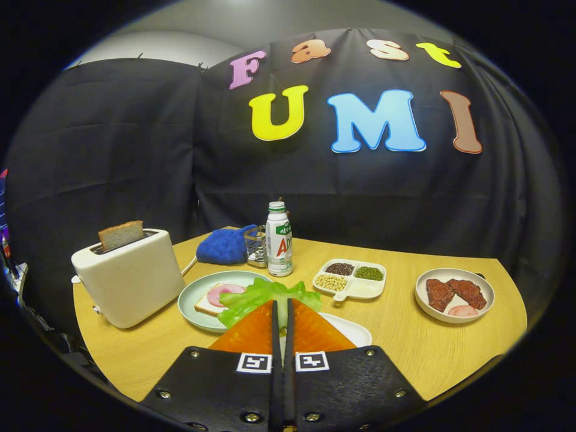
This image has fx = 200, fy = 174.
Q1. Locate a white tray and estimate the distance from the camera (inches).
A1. (354, 329), 10 inches

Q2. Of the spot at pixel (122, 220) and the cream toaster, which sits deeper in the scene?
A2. The spot at pixel (122, 220).

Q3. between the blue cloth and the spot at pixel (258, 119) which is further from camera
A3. The spot at pixel (258, 119).

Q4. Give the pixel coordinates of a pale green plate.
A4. (195, 291)

